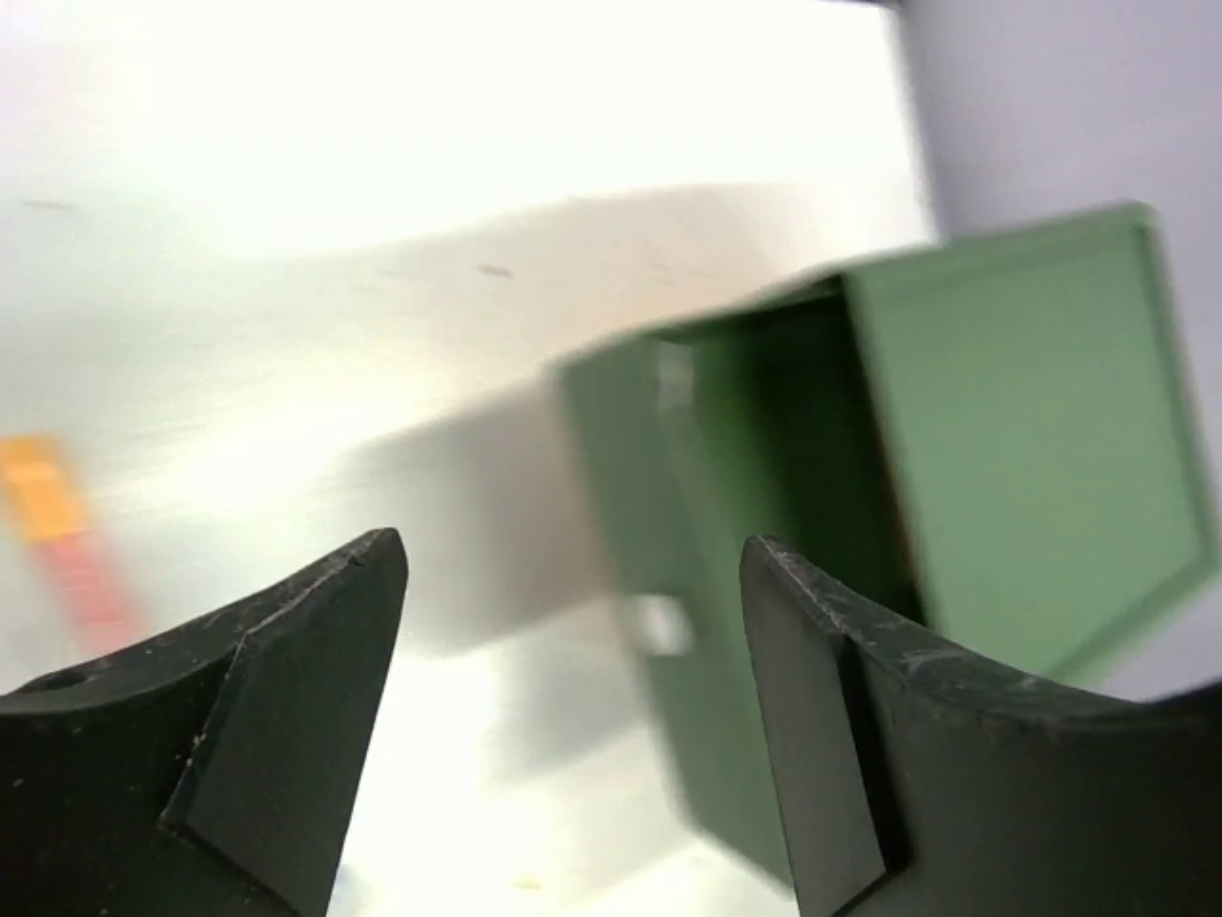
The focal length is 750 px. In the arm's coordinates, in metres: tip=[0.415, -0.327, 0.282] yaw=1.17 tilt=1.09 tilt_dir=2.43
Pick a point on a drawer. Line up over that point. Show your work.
Drawer: at (659, 478)
Spot straight below the gripper: (323, 551)
Gap right in the image ≈ 0.058 m
Gap up in the image ≈ 0.022 m
Image right, in the arm's axes = (cos(yaw), sin(yaw)) = (cos(1.17), sin(1.17)) = (0.390, 0.921)
Image up, in the arm's axes = (-sin(yaw), cos(yaw)) = (-0.921, 0.390)
Move = gap right × image right + gap up × image up = 0.058 × (0.390, 0.921) + 0.022 × (-0.921, 0.390) = (0.002, 0.062) m
New position = tip + move = (0.415, -0.327) + (0.002, 0.062) = (0.417, -0.265) m
Distance to move = √(0.002² + 0.062²) = 0.062 m
Lined up already (within 0.02 m)? 0.062 ≥ 0.02, so no
